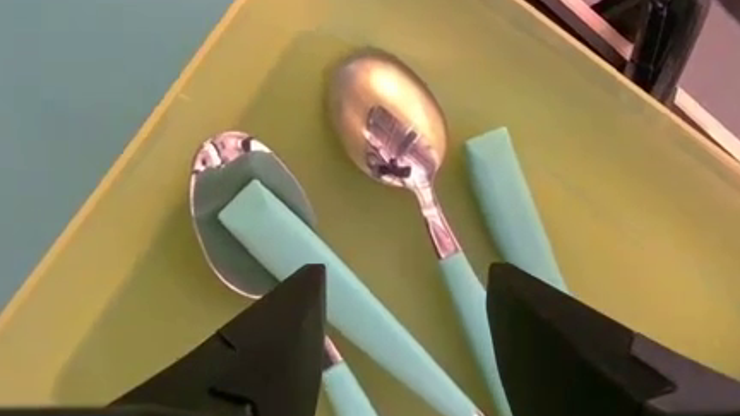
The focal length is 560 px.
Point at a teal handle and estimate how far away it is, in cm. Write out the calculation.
Pixel: (276, 237)
Opposite edges: (234, 199), (473, 415)
Size in pixels = √((473 − 234)² + (415 − 199)²) = 322 px
Real size ≈ 10.7 cm
Distance from the camera = focal length × real size / size in pixels = 560 × 10.7 / 322 = 18.6 cm
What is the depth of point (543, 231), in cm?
20.4
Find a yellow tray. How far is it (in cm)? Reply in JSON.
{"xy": [691, 252], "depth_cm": 21.8}
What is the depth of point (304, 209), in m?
0.183
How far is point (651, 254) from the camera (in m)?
0.225
